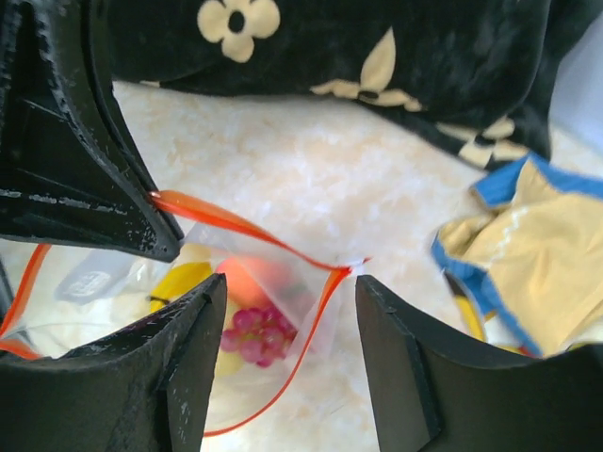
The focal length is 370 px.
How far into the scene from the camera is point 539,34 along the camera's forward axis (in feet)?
1.330

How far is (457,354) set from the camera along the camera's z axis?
70mm

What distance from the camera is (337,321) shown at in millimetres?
401

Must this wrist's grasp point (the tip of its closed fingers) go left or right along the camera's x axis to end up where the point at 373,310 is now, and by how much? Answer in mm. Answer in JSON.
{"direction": "right", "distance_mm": 26}

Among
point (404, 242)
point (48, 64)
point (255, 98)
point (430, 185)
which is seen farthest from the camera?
point (255, 98)

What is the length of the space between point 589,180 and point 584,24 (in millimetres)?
181

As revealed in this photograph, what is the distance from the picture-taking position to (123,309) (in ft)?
1.381

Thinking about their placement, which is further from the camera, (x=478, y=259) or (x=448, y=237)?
(x=448, y=237)

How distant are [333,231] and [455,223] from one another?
0.141 metres

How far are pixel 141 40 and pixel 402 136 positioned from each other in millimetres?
375

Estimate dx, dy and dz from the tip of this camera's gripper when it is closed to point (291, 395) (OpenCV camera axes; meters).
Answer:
(-0.006, 0.146, 0.220)

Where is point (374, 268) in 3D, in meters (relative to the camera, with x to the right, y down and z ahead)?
(0.084, 0.046, 0.426)

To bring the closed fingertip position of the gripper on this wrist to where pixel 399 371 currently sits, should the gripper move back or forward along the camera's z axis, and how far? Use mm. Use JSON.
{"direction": "back", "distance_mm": 60}

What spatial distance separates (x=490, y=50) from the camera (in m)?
0.409

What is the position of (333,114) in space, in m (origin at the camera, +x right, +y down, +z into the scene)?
(0.046, -0.168, 0.539)

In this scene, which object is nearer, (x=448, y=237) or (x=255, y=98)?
(x=448, y=237)

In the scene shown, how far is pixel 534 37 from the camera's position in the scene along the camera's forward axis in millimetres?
407

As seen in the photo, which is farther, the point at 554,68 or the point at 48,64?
the point at 554,68

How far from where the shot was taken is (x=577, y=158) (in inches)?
18.87

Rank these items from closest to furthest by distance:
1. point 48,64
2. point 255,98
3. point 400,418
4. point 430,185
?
1. point 400,418
2. point 48,64
3. point 430,185
4. point 255,98

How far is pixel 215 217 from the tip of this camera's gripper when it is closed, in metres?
0.053

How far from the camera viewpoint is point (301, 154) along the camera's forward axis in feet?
1.670

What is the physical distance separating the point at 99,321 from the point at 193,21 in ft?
1.218

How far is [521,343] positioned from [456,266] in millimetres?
98

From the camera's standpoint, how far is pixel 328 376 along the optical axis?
37.5 cm

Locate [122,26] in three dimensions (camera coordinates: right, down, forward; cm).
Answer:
(-23.6, -26.6, 48.0)

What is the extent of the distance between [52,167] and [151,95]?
49.3 centimetres
